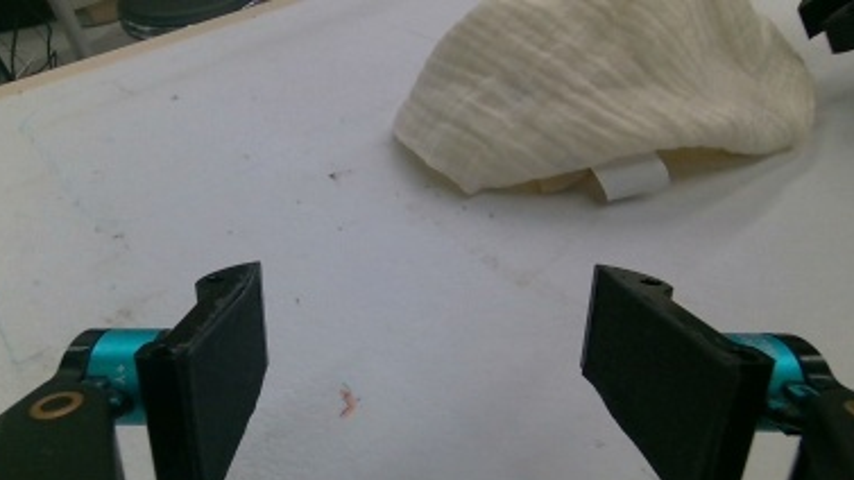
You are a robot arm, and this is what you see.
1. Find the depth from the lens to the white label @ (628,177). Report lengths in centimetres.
24.5 cm
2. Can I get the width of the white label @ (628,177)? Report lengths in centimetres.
1.8 cm
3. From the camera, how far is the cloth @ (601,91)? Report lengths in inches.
9.3 in
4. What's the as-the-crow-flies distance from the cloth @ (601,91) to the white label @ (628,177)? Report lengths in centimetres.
4.4 cm
